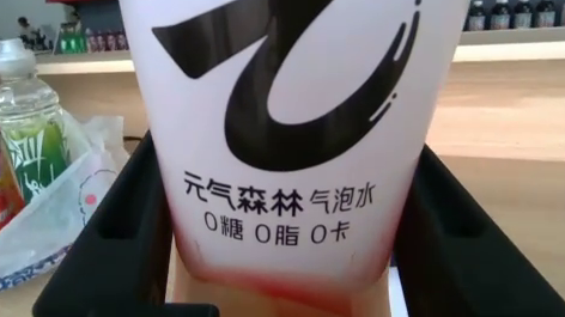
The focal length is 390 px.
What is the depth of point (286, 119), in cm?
6.6
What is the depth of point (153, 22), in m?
0.064
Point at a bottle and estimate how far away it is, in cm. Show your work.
Location: (28, 109)
Edge pixels: (4, 40), (51, 181)
Apparent size = sqrt((51 - 4)^2 + (181 - 40)^2) = 149 px
Actual size ≈ 15.7 cm
Distance from the camera = focal length * actual size / apparent size = 390 * 15.7 / 149 = 41.1 cm
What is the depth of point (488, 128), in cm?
55.1
